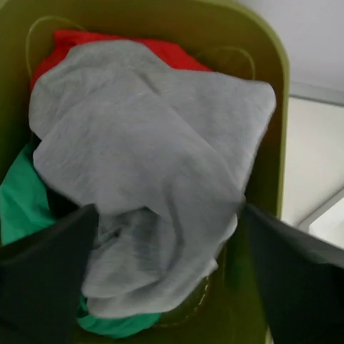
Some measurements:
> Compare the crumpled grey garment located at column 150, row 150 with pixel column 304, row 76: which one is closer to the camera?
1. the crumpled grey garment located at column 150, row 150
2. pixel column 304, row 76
1
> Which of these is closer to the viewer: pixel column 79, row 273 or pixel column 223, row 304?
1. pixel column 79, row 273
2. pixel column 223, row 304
1
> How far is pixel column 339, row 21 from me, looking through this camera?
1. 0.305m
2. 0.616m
1
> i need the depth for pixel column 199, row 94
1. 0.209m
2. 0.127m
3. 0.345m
1
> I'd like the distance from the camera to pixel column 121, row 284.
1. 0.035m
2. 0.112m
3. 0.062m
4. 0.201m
4
